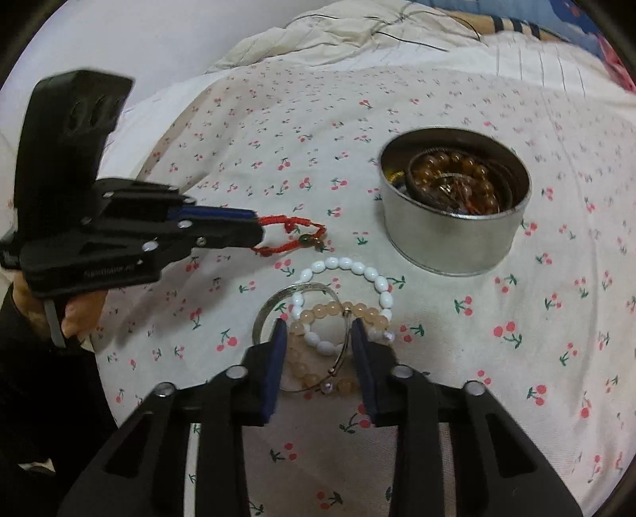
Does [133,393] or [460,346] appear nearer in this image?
[460,346]

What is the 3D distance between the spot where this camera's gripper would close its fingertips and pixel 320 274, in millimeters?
47

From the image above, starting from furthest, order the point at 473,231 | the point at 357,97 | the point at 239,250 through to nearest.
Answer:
the point at 357,97 > the point at 239,250 > the point at 473,231

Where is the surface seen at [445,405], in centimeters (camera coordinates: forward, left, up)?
(6.3, -4.1, -4.5)

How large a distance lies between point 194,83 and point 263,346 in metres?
0.60

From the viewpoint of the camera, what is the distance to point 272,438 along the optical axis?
0.10 m

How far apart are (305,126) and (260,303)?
24.0 centimetres

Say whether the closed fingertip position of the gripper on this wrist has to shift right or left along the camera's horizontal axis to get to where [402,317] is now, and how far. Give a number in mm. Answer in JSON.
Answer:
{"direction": "right", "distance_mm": 46}

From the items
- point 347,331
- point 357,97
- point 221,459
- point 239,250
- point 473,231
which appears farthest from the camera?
point 357,97

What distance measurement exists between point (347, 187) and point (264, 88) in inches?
14.77

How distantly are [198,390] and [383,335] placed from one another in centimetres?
9.7

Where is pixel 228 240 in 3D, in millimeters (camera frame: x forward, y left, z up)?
(135, 53, 15)

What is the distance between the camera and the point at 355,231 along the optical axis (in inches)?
6.72

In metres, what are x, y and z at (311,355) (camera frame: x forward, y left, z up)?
(0.133, 0.004, -0.051)

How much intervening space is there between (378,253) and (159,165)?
1.094 ft

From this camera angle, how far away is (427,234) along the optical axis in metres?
0.12

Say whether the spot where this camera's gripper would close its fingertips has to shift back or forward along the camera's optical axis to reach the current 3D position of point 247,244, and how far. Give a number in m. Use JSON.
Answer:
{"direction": "forward", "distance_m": 0.020}

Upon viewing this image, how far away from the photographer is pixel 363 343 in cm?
9.6

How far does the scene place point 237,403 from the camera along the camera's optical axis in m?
0.07

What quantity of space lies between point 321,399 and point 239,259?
0.429ft

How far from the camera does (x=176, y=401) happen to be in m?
0.06

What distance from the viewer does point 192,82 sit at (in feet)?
1.31

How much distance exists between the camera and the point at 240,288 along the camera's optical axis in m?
0.17

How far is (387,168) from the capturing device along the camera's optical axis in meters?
0.14

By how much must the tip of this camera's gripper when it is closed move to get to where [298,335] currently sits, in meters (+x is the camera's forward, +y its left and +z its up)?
(0.012, 0.013, -0.005)

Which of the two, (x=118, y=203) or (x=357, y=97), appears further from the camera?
(x=357, y=97)

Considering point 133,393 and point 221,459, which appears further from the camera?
point 133,393
